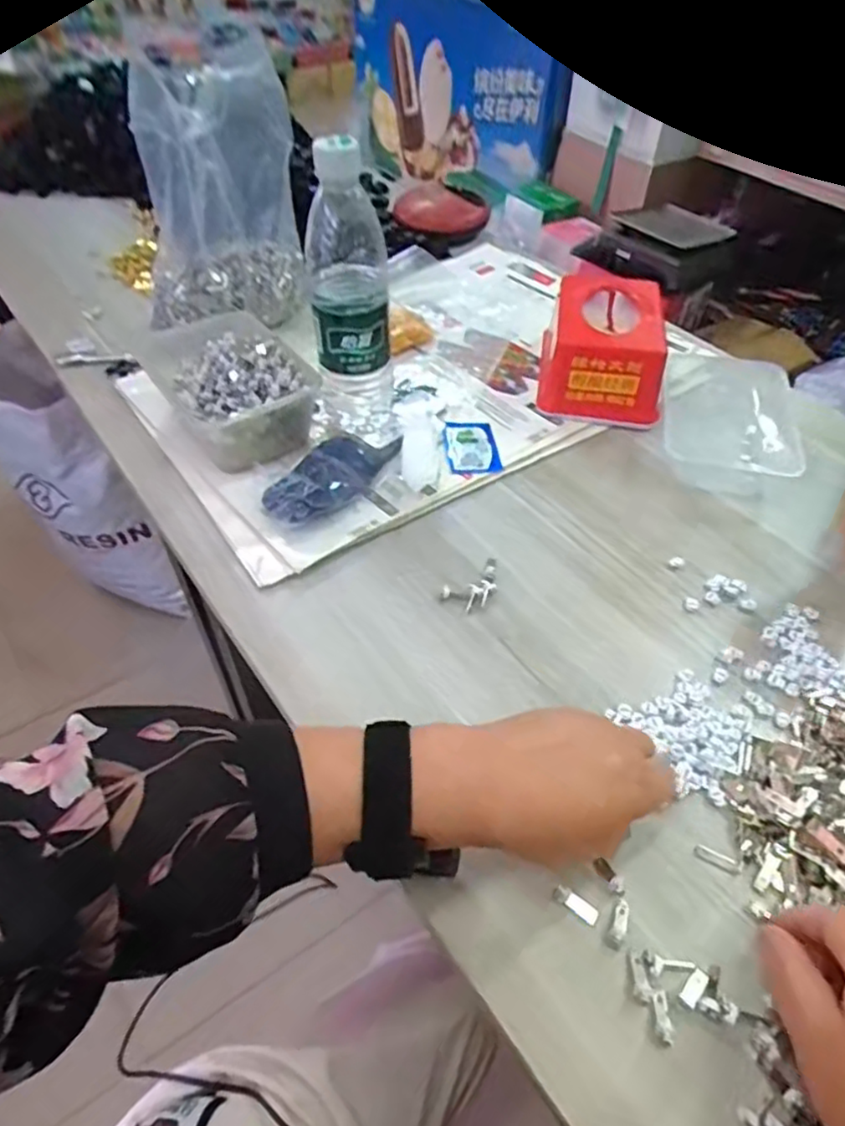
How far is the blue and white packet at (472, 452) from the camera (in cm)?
58.9
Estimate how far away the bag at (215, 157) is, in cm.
59.8
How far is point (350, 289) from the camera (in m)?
0.49
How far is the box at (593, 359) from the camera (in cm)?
63.8
